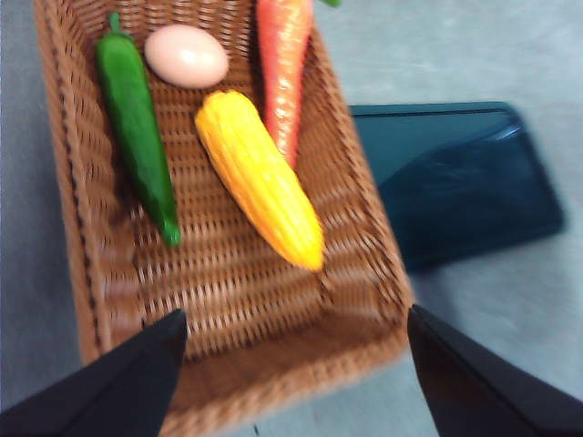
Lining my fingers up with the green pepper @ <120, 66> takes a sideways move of 12 centimetres left.
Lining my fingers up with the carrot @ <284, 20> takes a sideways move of 1 centimetre left.
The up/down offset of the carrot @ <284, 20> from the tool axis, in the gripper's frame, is 10 centimetres up.
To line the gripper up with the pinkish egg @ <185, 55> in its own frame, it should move 8 centimetres left and 8 centimetres up.
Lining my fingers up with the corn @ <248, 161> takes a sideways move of 3 centimetres left.
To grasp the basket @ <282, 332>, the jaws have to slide left.
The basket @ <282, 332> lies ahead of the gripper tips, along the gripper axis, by 14 centimetres.
